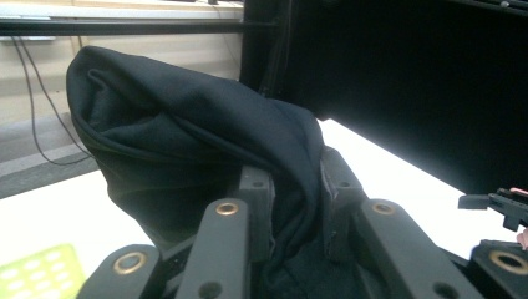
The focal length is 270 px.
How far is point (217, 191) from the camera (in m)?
0.11
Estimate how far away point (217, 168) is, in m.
0.10
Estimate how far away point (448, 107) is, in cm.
101.7
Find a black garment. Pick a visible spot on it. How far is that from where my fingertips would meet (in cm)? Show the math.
Where the fingertips would meet: at (287, 167), depth ~ 11.4 cm
Black garment: at (173, 123), depth ~ 9.6 cm
Forward = object depth - fingertip depth = 9.6 - 11.4 = -1.8 cm
Right of the fingertips ~ -4.2 cm
Down from the fingertips ~ -1.7 cm
Straight-line distance = sqrt(forward**2 + right**2 + down**2) = sqrt((-1.8)**2 + (-4.2)**2 + (-1.7)**2) = 4.9 cm
